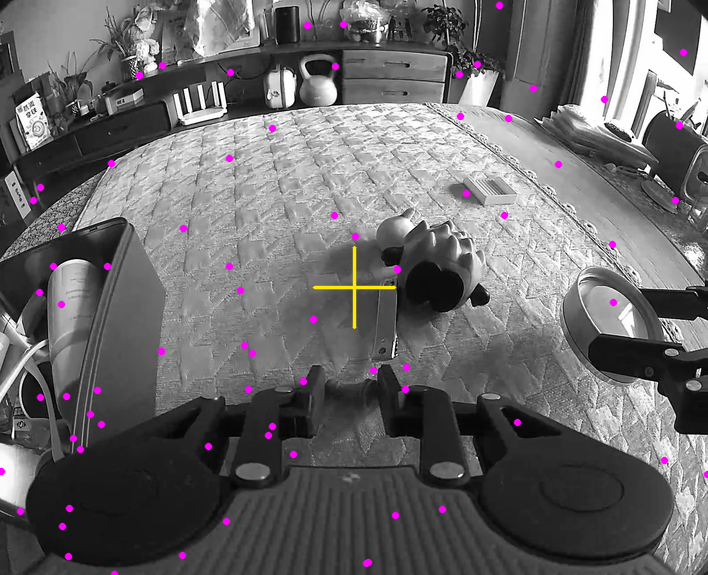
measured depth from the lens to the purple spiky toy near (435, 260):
174 millimeters.
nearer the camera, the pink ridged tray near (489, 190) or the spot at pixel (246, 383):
The spot at pixel (246, 383).
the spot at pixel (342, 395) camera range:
162 millimeters.
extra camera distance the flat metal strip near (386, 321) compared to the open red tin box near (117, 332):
56 millimeters.
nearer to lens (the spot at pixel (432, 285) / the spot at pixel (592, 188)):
The spot at pixel (432, 285).
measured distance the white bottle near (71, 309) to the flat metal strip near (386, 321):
180 millimeters.
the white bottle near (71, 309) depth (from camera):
132 millimeters.
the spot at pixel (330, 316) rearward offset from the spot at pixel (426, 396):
104 millimeters.
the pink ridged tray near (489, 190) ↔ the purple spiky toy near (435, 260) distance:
167 millimeters.
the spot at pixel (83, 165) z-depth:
1436 millimeters.
